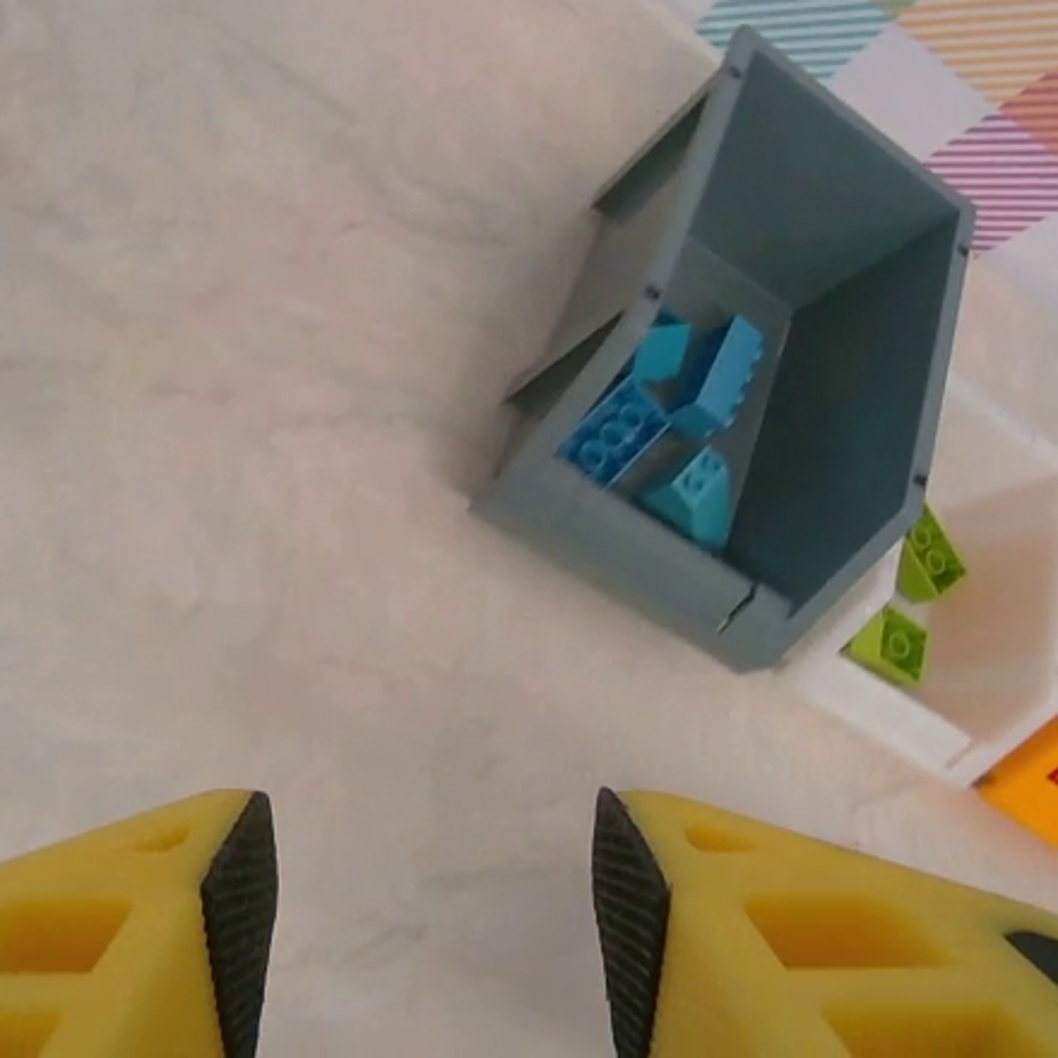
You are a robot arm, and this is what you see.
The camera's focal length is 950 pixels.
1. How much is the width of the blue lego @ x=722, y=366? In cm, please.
3.0 cm
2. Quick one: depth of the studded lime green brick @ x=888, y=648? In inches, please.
18.8 in
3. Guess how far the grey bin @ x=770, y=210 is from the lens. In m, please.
0.503 m
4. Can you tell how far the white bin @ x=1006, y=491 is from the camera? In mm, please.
511 mm
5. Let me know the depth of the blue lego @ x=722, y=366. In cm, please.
47.7 cm
